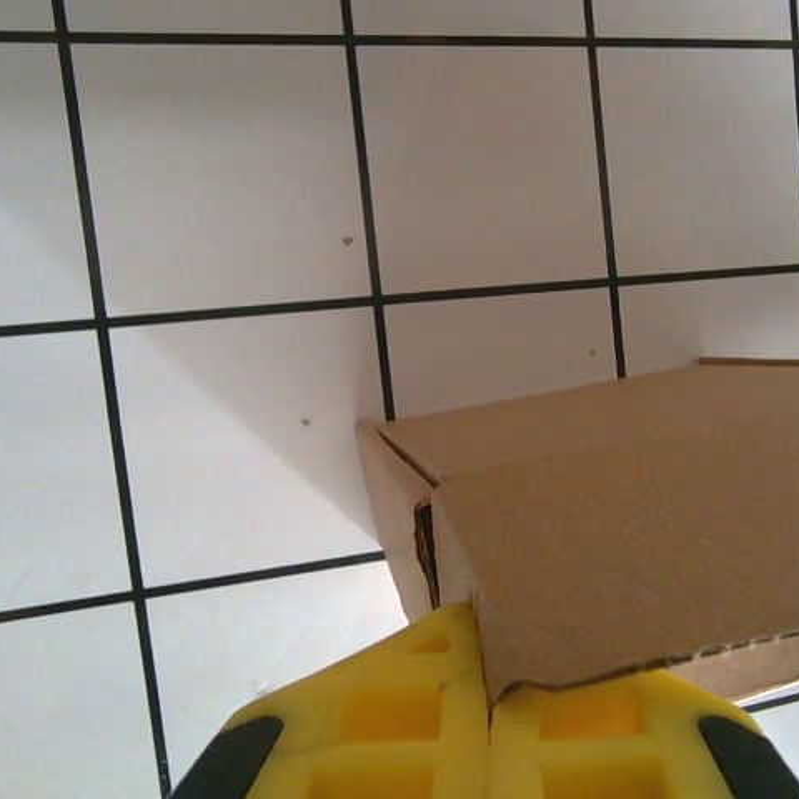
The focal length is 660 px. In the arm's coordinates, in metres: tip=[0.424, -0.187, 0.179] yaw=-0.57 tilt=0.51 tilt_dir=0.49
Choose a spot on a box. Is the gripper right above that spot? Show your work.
Box: pixel (744, 525)
Going straight down, the gripper lands at: (367, 491)
Offset right in the image ~ 0.034 m
Offset up in the image ~ 0.017 m (measured parallel to the ground, though from here the point appears below the landing spot)
Image right, in the arm's axes = (cos(yaw), sin(yaw)) = (cos(-0.57), sin(-0.57)) = (0.842, -0.540)
Image up, in the arm's axes = (-sin(yaw), cos(yaw)) = (0.540, 0.842)
Move = offset right * image right + offset up * image up = 0.034 * (0.842, -0.540) + 0.017 * (0.540, 0.842) = (0.038, -0.004) m
New position = tip + move = (0.424, -0.187) + (0.038, -0.004) = (0.462, -0.191) m
Distance to move = sqrt(0.038**2 + (-0.004)**2) = 0.038 m
Lined up (within 0.02 m)? 0.038 >= 0.02, so no
